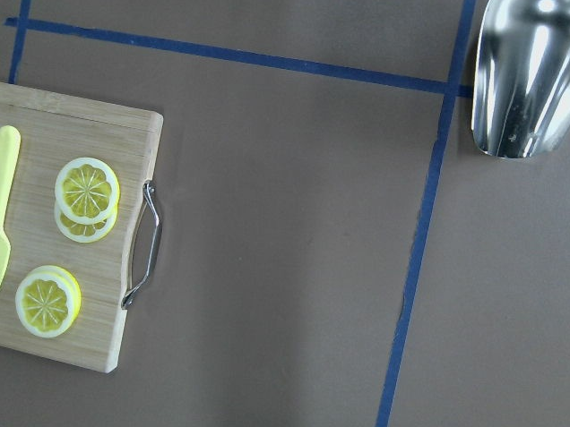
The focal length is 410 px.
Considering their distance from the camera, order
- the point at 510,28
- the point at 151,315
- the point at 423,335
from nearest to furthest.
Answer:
the point at 510,28
the point at 423,335
the point at 151,315

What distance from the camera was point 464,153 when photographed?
35.2 centimetres

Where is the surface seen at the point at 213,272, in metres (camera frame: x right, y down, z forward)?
(-0.065, 0.054, 0.379)

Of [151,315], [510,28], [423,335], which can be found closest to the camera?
[510,28]

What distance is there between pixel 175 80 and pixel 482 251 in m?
0.311

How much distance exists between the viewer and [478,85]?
335 millimetres

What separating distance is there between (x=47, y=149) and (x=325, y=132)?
252 mm

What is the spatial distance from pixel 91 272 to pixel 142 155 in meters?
0.116

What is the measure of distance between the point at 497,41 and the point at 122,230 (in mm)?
350

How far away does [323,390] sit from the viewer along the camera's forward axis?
1.215 feet

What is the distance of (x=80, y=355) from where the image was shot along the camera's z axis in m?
0.379

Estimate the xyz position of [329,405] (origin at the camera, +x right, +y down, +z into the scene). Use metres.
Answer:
(0.040, 0.172, 0.370)

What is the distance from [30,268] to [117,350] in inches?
4.32

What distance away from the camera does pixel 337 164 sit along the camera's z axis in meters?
0.364

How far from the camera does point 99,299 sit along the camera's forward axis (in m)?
0.375

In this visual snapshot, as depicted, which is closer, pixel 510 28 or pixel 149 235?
pixel 510 28

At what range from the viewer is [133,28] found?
38.2 cm

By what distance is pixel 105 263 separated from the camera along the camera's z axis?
37.3 centimetres

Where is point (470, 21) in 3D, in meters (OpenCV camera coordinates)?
(0.157, -0.163, 0.349)

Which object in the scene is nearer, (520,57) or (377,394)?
(520,57)

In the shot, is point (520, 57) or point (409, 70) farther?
point (409, 70)

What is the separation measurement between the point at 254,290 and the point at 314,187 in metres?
0.108

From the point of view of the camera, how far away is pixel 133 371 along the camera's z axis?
389 mm
